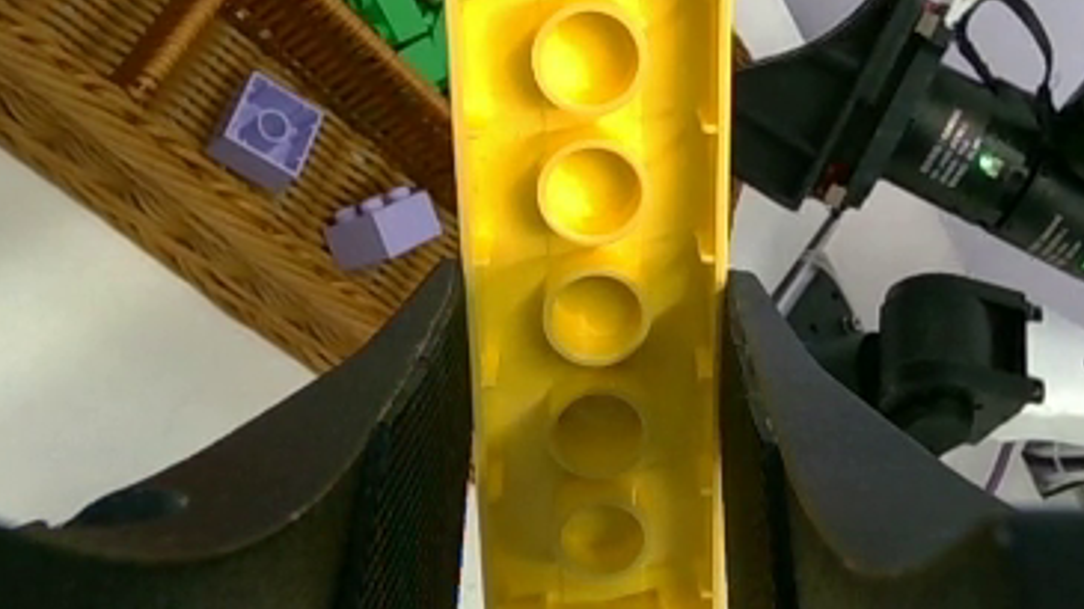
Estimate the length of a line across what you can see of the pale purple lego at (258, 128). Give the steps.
Actual span ≈ 3.4 cm
Edge pixels: (228, 109), (306, 158)
Span in pixels = √((306 − 228)² + (158 − 109)²) = 92 px
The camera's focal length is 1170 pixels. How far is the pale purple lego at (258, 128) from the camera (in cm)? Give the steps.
Distance = focal length × actual span ÷ span in pixels = 1170 × 3.4 ÷ 92 = 43.2 cm
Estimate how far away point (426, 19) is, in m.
0.507
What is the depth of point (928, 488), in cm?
8.1
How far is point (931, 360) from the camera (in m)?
0.588
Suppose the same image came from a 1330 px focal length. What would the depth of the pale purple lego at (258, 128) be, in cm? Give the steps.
Distance = focal length × actual span ÷ span in pixels = 1330 × 3.4 ÷ 92 = 49.2 cm
